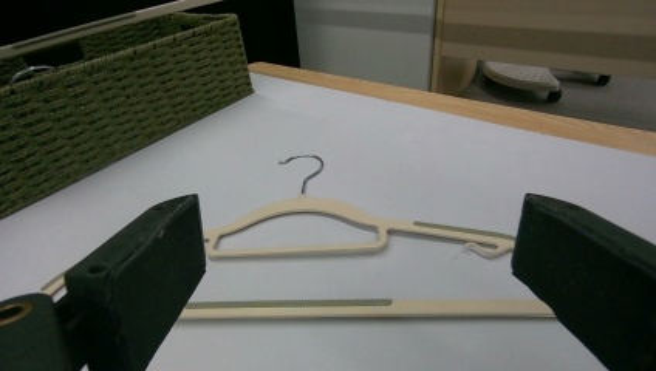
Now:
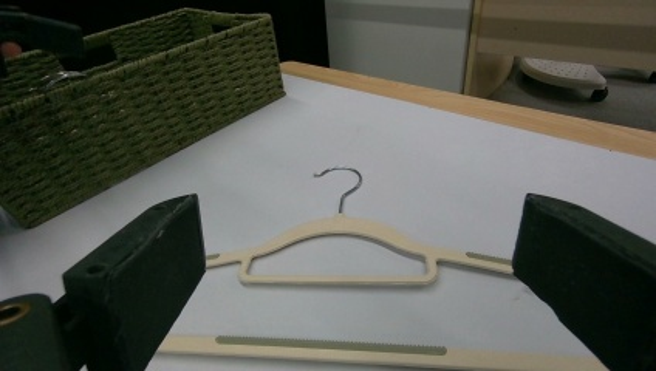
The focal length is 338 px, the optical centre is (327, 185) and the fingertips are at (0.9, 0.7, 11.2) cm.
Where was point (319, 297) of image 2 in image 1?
[281, 266]
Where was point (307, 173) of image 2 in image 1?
[272, 161]
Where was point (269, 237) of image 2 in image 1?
[236, 217]
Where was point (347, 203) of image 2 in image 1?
[309, 185]
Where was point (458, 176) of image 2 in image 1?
[412, 160]
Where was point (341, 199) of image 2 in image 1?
[303, 182]
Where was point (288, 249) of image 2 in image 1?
[253, 227]
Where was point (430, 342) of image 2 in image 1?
[379, 296]
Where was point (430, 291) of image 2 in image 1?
[381, 255]
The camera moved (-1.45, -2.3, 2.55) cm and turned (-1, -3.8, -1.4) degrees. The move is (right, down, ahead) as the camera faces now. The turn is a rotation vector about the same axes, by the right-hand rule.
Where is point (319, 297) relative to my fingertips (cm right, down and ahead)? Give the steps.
In image 1: (281, 266)
Lens distortion: small
Without the rotation = (281, 266) rotated by (1, 3.8, 1.4) degrees = (302, 258)
Shift in y = 258 - 297 = -39 px
Pixels from centre = 258 - 185 = 73 px
Depth = (focal length * move down - pixels from centre * move ahead) / shift = (338 * (-2.3) - 73 * 2.55) / (-39) = (-777.4 - 186.15) / (-39) = -963.55 / (-39) = 24.7 cm
Right of the camera = (x - centre x) * depth / focal length = (319 - 327) * 24.7 / 338 = -0.6 cm
Down from the camera = (y - centre y) * depth / focal length = (297 - 185) * 24.7 / 338 = 8.2 cm
Offset = (right, down, depth) - fingertips = (-0.6, 8.2, 24.7) - (0.9, 0.7, 11.2) = (-1.5, 7.5, 13.5) cm
Between the fingers? no
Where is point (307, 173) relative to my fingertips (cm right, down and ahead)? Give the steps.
In image 1: (272, 161)
Lens distortion: small
Without the rotation = (272, 161) rotated by (1, 3.8, 1.4) degrees = (295, 154)
Shift in y = 154 - 173 = -19 px
Pixels from centre = 154 - 185 = -31 px
Depth = (focal length * move down - pixels from centre * move ahead) / shift = (338 * (-2.3) - (-31) * 2.55) / (-19) = (-777.4 - (-79.05)) / (-19) = -698.35 / (-19) = 36.8 cm
Right of the camera = (x - centre x) * depth / focal length = (307 - 327) * 36.8 / 338 = -2.2 cm
Down from the camera = (y - centre y) * depth / focal length = (173 - 185) * 36.8 / 338 = -1.3 cm
Offset = (right, down, depth) - fingertips = (-2.2, -1.3, 36.8) - (0.9, 0.7, 11.2) = (-3.1, -2.0, 25.6) cm
Between the fingers? no
